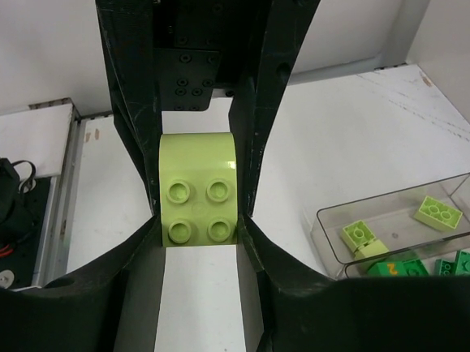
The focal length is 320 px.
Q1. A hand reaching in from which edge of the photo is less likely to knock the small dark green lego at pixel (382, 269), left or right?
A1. Left.

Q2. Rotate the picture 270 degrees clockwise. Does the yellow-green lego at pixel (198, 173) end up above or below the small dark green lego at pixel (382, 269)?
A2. Below.

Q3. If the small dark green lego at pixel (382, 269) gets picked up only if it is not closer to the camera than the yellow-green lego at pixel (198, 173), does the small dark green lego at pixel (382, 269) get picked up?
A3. Yes.

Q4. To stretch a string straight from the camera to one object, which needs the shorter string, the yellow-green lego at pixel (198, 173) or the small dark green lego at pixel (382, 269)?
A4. The yellow-green lego.

